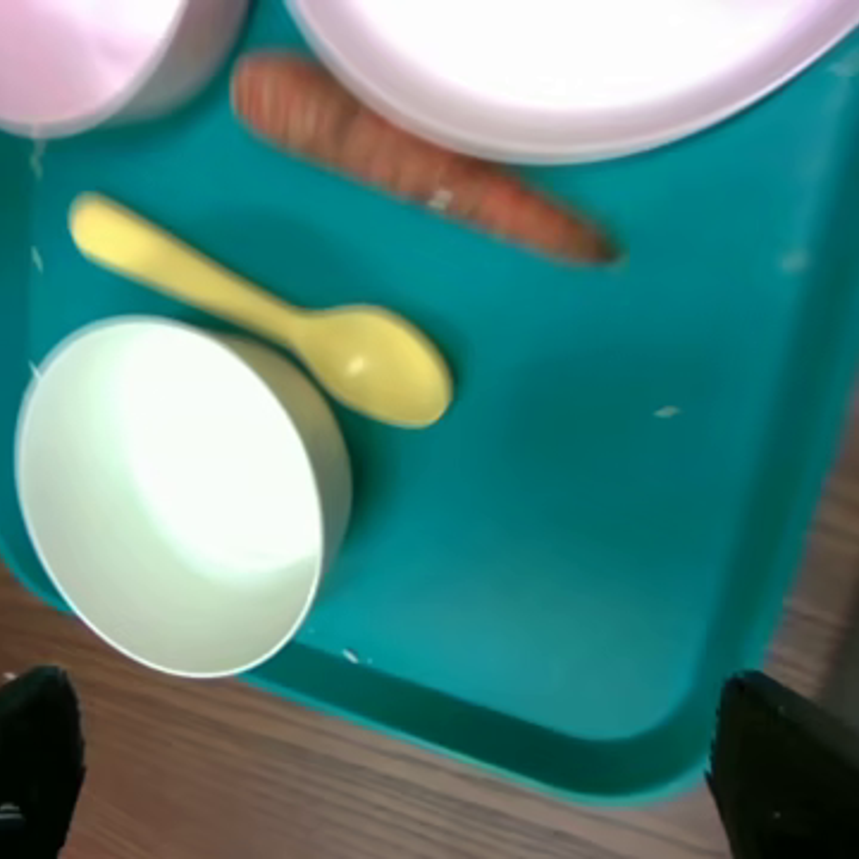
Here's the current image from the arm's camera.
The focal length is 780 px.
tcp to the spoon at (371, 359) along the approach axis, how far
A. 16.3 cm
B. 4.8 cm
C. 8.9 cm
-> A. 16.3 cm
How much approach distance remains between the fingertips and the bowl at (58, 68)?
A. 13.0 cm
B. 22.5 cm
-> B. 22.5 cm
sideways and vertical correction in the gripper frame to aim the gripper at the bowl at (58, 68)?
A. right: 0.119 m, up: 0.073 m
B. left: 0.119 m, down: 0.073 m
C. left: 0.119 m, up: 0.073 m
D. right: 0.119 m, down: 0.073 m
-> C. left: 0.119 m, up: 0.073 m
